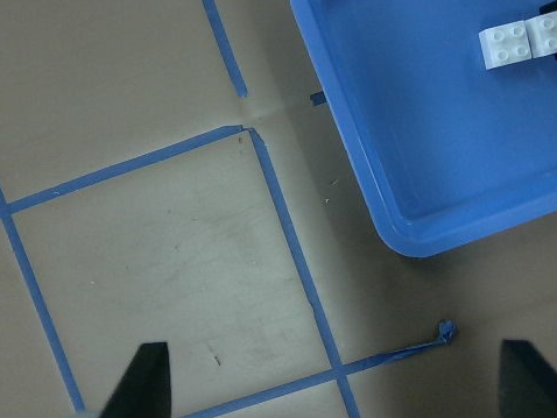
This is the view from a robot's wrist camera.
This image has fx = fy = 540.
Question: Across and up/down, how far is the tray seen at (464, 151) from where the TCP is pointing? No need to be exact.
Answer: right: 134 millimeters; up: 26 millimeters

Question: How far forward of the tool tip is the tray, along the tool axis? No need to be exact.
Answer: 311 millimeters

